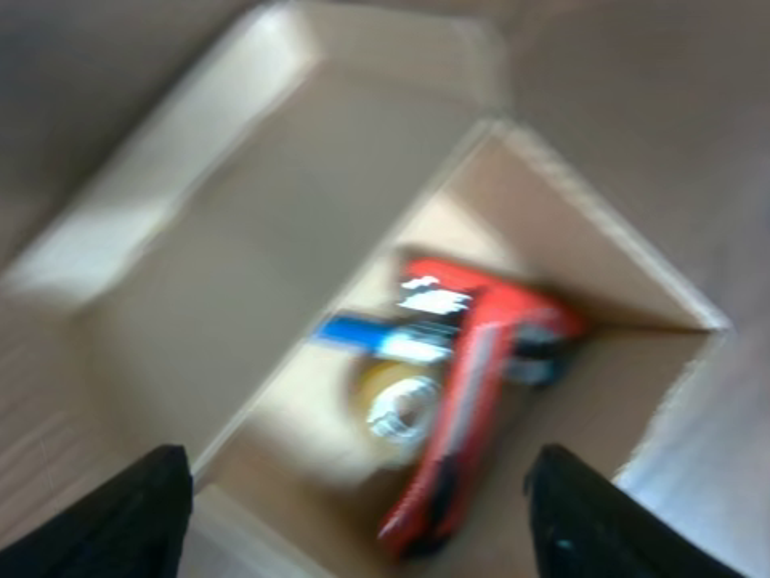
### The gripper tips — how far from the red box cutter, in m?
Roughly 0.20 metres

